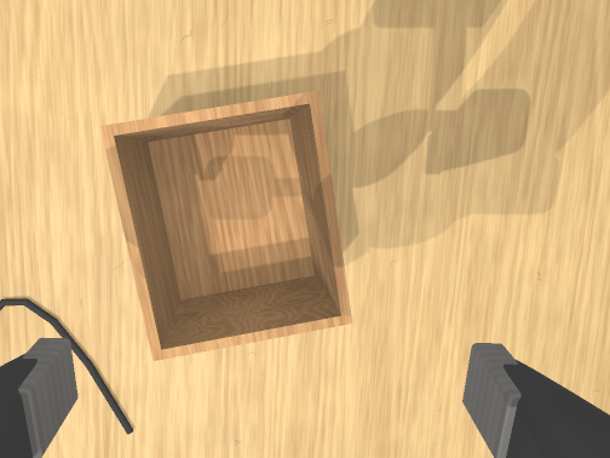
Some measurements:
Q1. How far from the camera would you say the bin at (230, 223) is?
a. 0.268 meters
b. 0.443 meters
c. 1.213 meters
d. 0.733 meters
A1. a

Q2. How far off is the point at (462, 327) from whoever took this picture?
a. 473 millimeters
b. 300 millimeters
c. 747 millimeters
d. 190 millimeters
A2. b

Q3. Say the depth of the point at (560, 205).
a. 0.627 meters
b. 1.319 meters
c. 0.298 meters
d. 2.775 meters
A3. c

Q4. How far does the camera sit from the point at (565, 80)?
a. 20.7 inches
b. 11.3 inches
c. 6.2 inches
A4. b

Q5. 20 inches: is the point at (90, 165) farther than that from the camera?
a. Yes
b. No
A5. b

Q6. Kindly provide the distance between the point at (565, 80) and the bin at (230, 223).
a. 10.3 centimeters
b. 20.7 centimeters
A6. b

